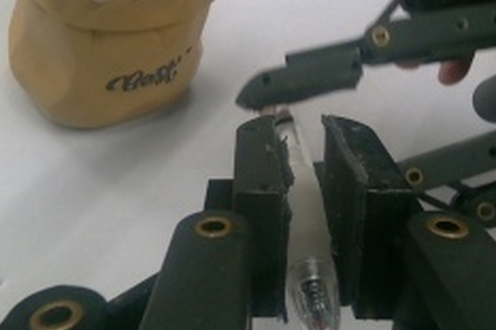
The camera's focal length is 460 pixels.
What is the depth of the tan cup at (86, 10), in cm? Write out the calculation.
Physical size ≈ 7.4 cm
Endpoints: (15, 10), (207, 10)
Size in pixels = 207 − 15 = 192 px
Depth = focal length × physical size / size in pixels = 460 × 7.4 / 192 = 17.7 cm
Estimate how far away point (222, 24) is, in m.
0.28
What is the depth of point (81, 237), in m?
0.18
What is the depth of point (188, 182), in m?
0.21
